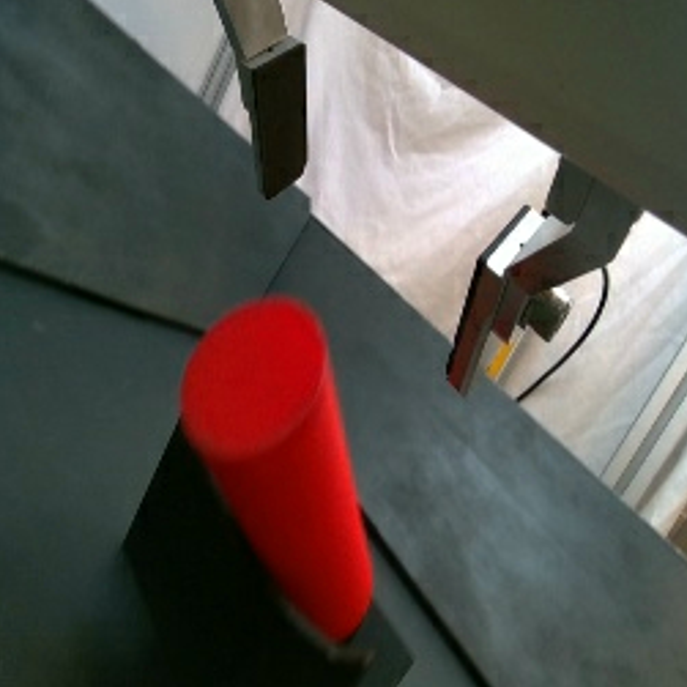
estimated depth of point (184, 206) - 0.45 m
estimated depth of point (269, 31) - 0.13 m
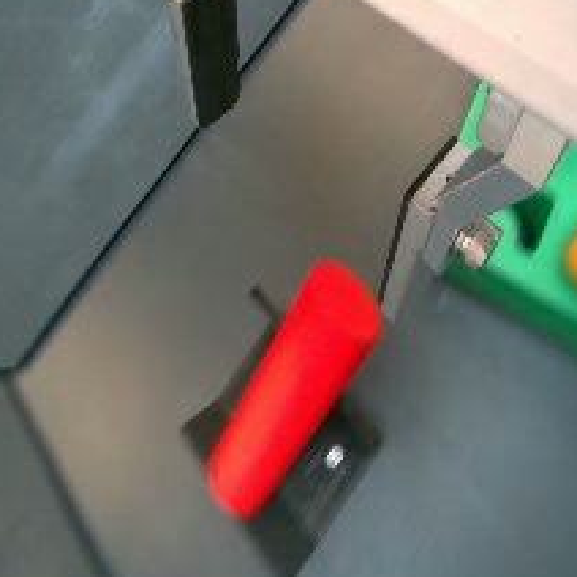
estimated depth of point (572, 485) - 0.31 m
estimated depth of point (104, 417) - 0.39 m
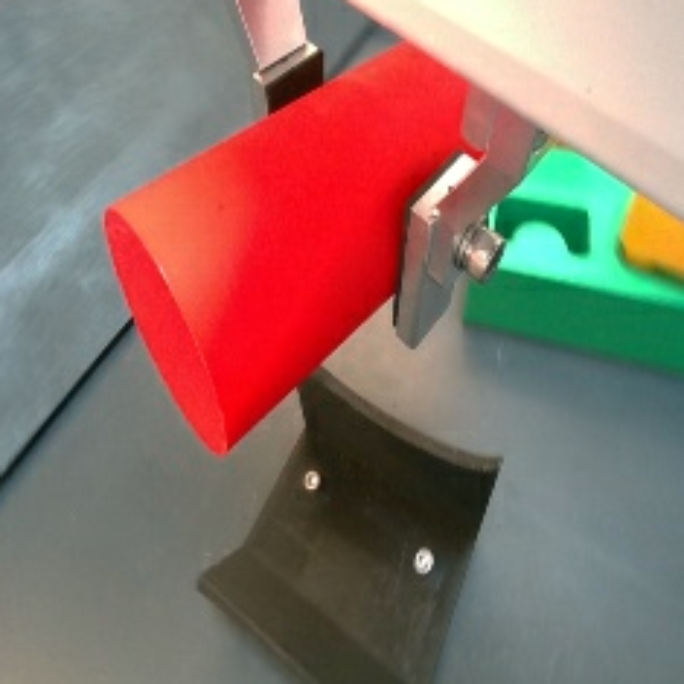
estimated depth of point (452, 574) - 0.26 m
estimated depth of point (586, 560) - 0.26 m
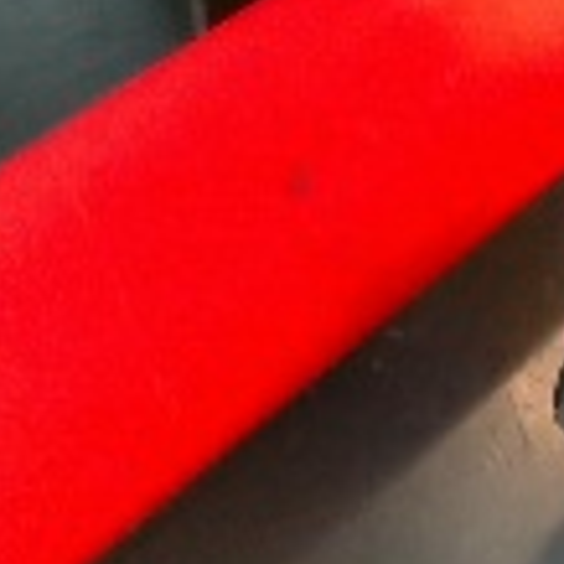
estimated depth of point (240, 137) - 0.13 m
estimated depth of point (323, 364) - 0.14 m
